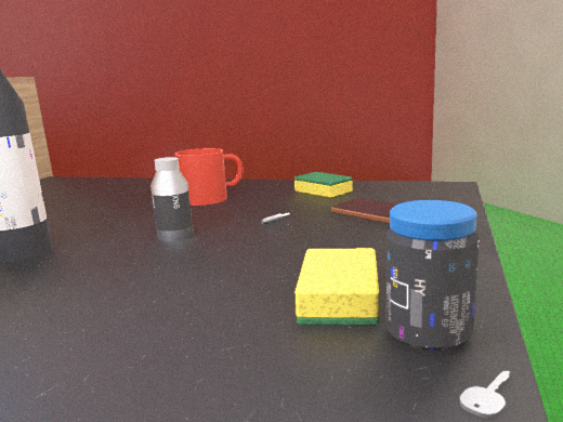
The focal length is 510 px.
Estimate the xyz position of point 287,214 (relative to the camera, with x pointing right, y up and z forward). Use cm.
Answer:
(1.1, -0.6, 76.0)

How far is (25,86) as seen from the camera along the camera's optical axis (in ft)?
3.742

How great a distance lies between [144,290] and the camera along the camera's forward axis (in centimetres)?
52.8

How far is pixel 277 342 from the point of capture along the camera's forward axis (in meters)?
0.408

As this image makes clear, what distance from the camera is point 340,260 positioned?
49.1cm

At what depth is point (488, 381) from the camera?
1.106ft

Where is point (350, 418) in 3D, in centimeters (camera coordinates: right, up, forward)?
(4.4, -13.0, 31.1)

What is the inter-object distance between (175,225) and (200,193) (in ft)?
0.627

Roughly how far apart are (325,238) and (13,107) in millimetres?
405

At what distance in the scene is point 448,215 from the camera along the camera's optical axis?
0.362 m

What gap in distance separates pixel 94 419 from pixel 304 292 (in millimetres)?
182

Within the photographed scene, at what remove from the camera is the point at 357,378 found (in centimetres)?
35.2

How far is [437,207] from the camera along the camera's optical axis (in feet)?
1.268
